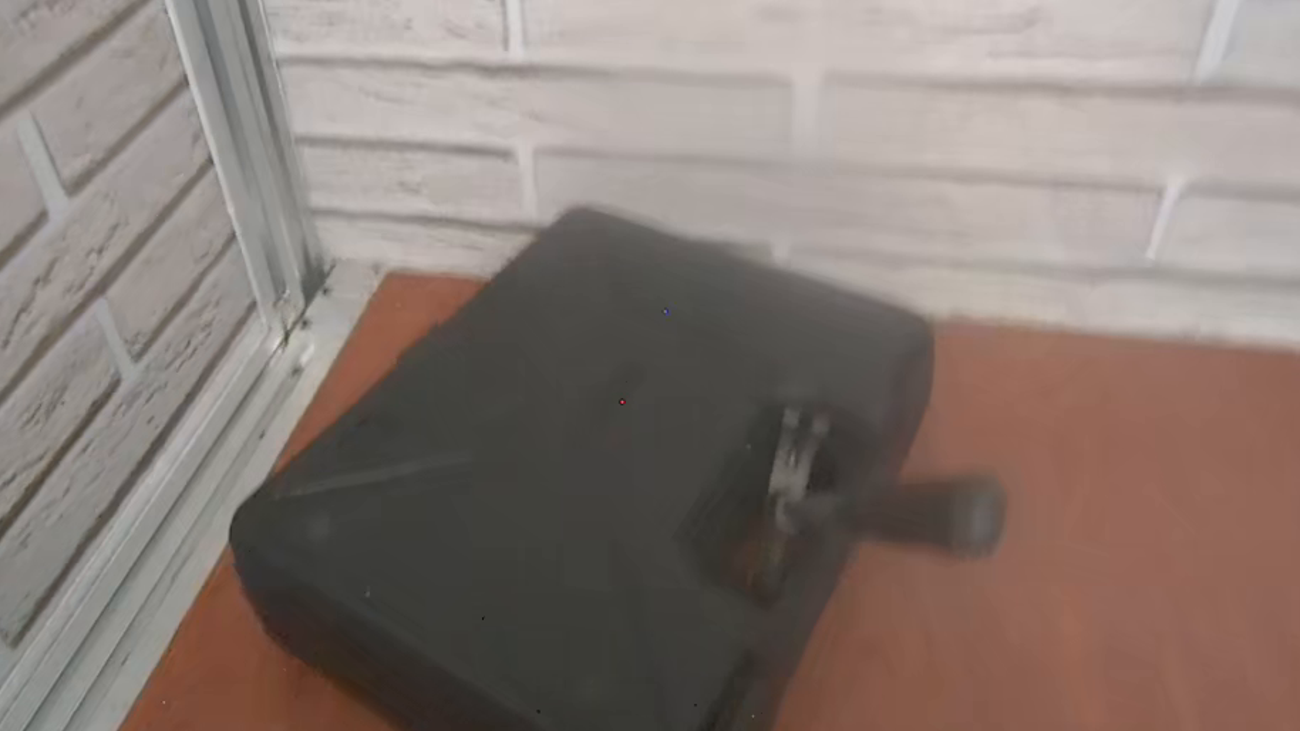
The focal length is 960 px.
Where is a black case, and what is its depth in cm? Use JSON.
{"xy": [489, 555], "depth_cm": 30.9}
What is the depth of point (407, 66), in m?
0.509
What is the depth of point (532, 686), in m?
0.276
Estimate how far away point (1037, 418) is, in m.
0.437
